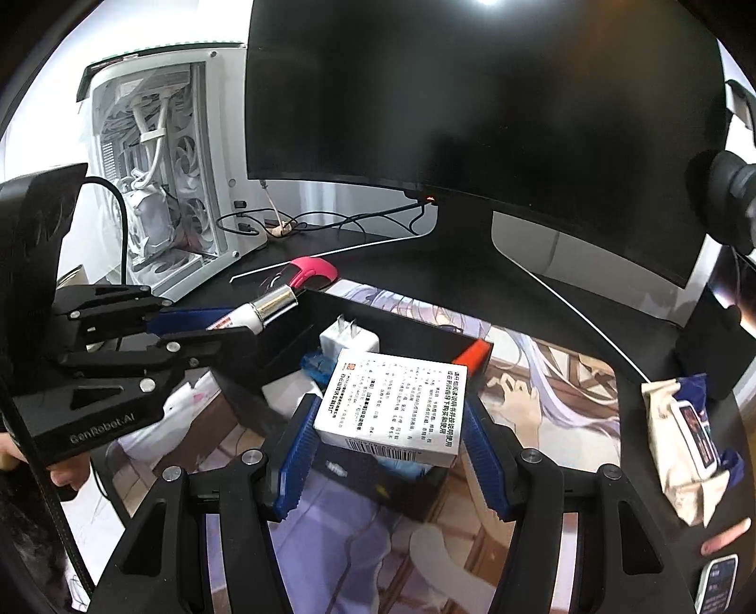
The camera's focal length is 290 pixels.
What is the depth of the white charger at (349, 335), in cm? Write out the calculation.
Physical size ≈ 4.4 cm
Edges: (320, 342), (371, 331)
Apparent size = sqrt((371 - 320)^2 + (342 - 331)^2) = 52 px
Depth = focal length * physical size / apparent size = 290 * 4.4 / 52 = 24.5 cm
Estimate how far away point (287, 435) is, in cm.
8.9
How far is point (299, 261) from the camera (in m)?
0.364
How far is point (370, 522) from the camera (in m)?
0.166
